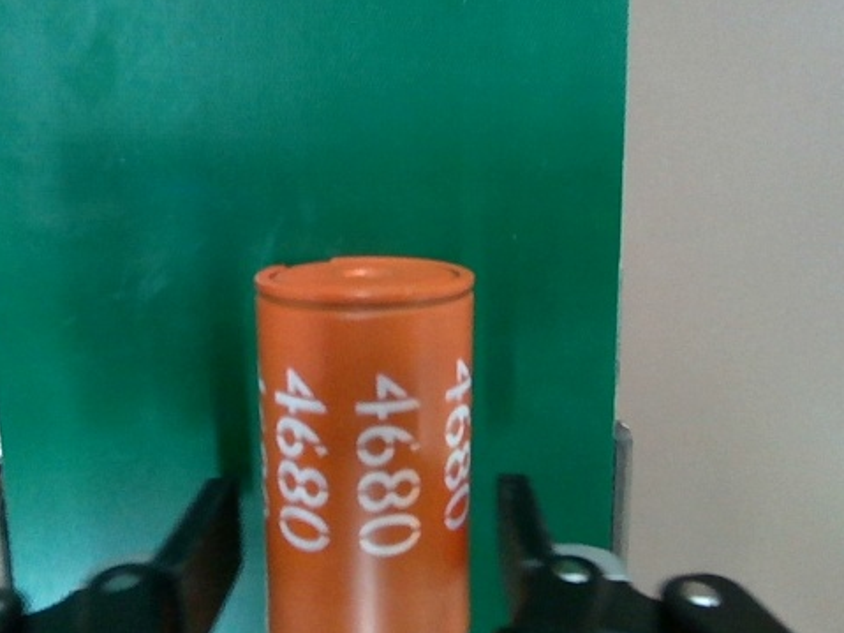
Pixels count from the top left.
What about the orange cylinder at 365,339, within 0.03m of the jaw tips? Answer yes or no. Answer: no
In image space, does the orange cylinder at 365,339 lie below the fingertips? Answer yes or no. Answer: no
